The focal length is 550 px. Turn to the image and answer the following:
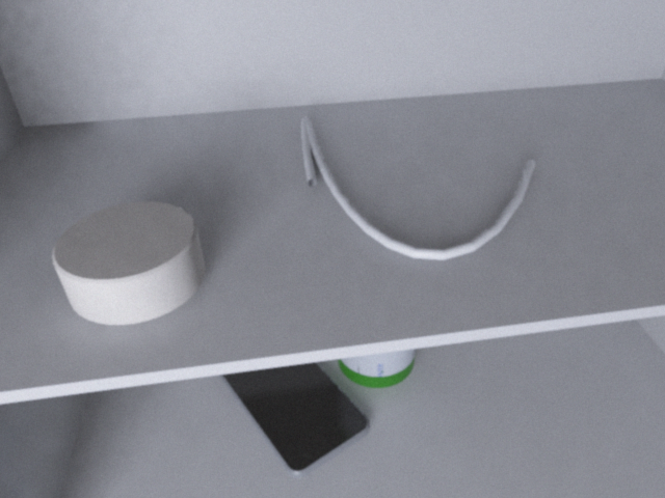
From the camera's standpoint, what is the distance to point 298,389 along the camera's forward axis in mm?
458

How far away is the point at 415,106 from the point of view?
16.52 inches

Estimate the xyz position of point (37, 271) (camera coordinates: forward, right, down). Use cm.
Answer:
(26.8, -14.3, 1.1)

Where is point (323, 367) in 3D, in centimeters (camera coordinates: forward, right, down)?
(48.6, -0.8, 10.6)

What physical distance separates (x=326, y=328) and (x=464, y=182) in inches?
5.72

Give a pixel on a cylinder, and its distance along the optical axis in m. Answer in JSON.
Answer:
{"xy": [130, 263], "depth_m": 0.230}

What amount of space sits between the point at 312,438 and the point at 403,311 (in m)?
0.22

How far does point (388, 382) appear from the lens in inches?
18.24

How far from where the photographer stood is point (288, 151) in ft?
1.19

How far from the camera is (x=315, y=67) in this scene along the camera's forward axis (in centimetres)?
41.0

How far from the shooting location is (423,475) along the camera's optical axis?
402 mm

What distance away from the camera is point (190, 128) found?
397mm

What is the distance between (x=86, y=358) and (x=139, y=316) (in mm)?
26

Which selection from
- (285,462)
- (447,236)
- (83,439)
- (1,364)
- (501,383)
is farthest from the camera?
(501,383)

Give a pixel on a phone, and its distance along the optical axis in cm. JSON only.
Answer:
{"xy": [298, 414], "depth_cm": 43.8}

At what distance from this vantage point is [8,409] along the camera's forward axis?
0.34 m

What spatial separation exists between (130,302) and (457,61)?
0.31m

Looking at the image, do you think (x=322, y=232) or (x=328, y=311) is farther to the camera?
(x=322, y=232)

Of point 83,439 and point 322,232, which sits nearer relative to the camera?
point 322,232
